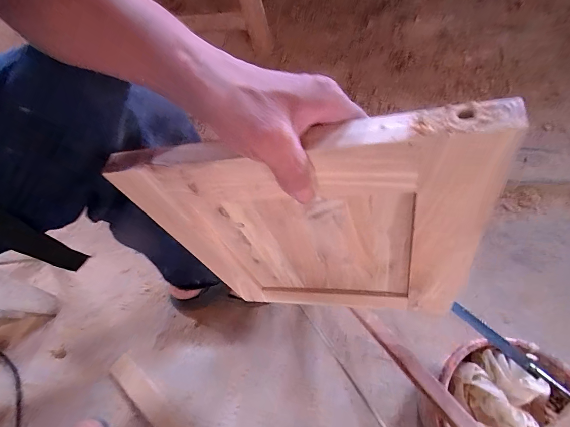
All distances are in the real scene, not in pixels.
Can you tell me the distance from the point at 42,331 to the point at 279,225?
0.66 meters

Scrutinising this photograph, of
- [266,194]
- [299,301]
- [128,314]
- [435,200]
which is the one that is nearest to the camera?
[435,200]

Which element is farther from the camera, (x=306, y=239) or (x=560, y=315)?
(x=560, y=315)

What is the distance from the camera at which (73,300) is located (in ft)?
2.19

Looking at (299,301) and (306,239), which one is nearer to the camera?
(306,239)

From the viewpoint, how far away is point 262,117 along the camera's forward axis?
7.20 inches

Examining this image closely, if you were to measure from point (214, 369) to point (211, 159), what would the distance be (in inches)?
20.93

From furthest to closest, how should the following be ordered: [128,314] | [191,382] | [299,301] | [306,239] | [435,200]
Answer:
1. [128,314]
2. [191,382]
3. [299,301]
4. [306,239]
5. [435,200]

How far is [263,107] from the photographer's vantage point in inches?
7.26

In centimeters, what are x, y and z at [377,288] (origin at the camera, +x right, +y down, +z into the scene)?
(12.9, 10.5, 41.2)

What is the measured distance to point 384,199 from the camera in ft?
0.79

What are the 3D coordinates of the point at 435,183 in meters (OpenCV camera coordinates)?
(0.110, -0.022, 0.213)

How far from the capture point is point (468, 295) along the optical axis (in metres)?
0.66

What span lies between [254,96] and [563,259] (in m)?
0.88

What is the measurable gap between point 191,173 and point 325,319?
0.49 meters

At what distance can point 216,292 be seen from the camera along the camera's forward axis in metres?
0.64

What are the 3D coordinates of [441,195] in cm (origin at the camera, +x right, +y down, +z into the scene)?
(11.9, -1.4, 22.2)

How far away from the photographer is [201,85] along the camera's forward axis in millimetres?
195

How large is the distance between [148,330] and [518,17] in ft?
5.20

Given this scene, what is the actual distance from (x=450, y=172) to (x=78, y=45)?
0.954ft

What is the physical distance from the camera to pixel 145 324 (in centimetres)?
65.3

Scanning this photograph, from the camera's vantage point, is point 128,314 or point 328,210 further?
point 128,314

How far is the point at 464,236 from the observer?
0.26 metres
